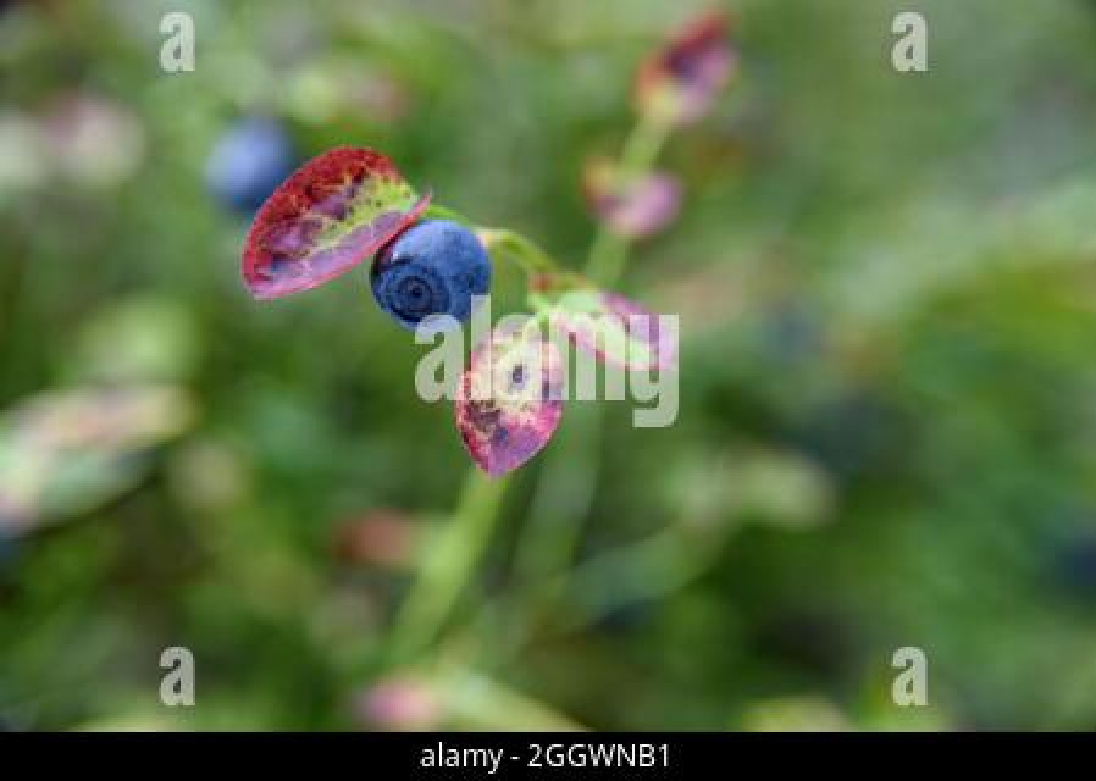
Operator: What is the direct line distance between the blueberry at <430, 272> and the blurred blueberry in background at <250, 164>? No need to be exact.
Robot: approx 6 cm
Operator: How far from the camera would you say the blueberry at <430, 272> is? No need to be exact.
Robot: Roughly 13 cm from the viewpoint.
